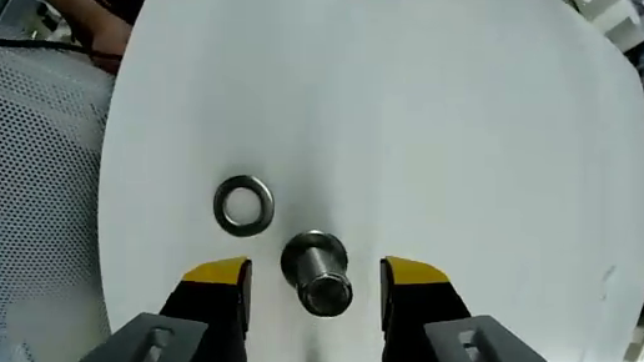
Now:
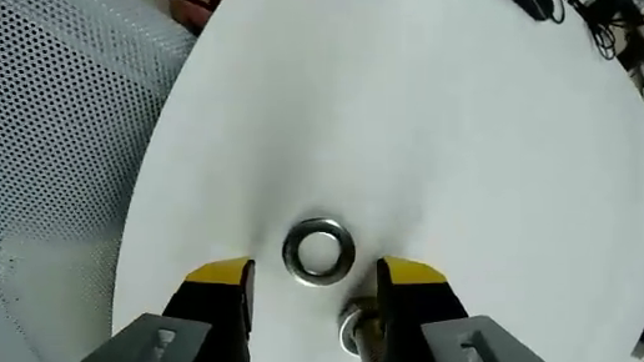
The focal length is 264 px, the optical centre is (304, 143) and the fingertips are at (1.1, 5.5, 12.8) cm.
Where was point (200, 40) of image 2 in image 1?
[119, 76]
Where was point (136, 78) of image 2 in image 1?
[80, 122]
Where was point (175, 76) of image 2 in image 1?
[107, 112]
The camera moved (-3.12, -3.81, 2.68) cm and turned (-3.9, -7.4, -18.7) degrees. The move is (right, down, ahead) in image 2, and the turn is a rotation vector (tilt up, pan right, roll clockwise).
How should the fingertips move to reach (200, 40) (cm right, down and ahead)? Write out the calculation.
Match in image 1: (119, 76)
Lens distortion: too large to triangulate
Depth by eye: about 14.8 cm
Right of the camera: about -6.6 cm
Down from the camera: about -6.5 cm
From the fingertips = (right, down, depth) - fingertips = (-6.6, -6.5, 14.8) - (1.1, 5.5, 12.8) = (-7.7, -12.0, 2.0) cm
Would the fingertips close on that exact spot? no
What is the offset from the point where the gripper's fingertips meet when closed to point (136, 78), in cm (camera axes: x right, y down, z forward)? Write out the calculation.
Match in image 1: (80, 122)
Lens distortion: too large to triangulate
Depth by eye: about 13.8 cm
Right of the camera: about -10.6 cm
Down from the camera: about -4.1 cm
From the fingertips = (right, down, depth) - fingertips = (-10.6, -4.1, 13.8) - (1.1, 5.5, 12.8) = (-11.7, -9.6, 1.0) cm
Would the fingertips close on that exact spot? no
